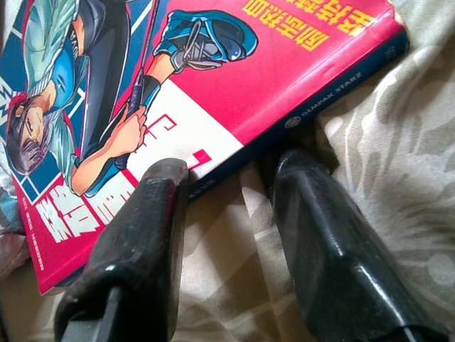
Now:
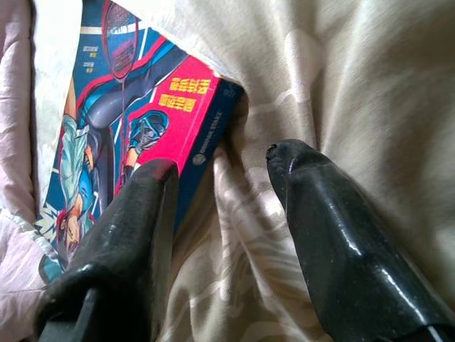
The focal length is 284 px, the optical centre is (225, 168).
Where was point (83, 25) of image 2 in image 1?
out of view
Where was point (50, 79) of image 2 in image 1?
out of view
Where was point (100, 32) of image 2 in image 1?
out of view
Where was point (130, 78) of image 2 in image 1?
out of view
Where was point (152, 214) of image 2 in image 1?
on the gripper
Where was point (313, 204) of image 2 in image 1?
on the gripper
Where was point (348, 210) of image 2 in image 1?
on the gripper
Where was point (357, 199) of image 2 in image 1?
on the gripper
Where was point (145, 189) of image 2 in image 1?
on the gripper
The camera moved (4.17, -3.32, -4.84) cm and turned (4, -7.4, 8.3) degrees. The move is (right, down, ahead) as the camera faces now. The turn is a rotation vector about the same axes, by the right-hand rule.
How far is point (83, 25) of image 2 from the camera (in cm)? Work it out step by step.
In image 1: out of view, so can't triangulate
Estimated depth: about 22.2 cm
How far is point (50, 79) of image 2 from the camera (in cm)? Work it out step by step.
In image 1: out of view, so can't triangulate
Estimated depth: about 31.4 cm
